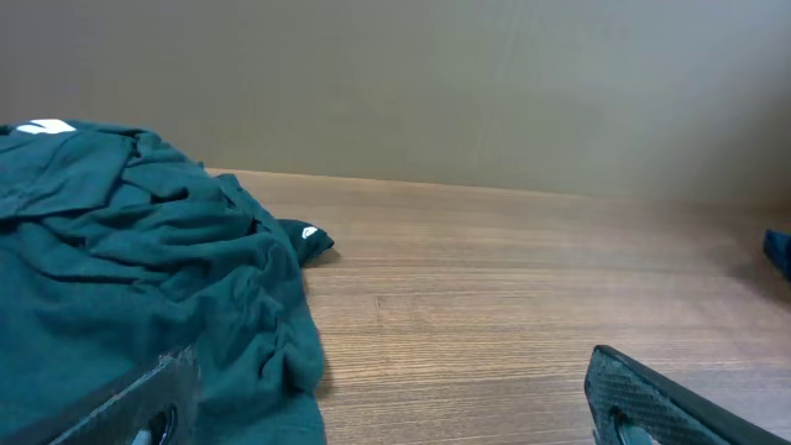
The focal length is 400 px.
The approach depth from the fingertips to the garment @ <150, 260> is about seventeen centimetres.
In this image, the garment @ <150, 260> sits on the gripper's left.
